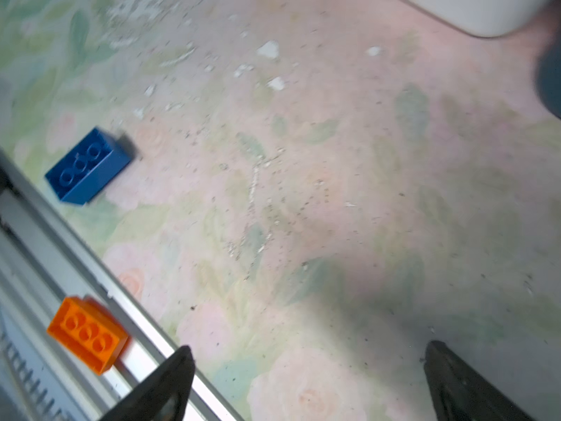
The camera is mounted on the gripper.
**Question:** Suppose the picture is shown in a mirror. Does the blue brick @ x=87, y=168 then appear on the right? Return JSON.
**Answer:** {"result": "yes"}

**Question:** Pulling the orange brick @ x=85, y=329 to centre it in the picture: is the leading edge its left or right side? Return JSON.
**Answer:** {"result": "right"}

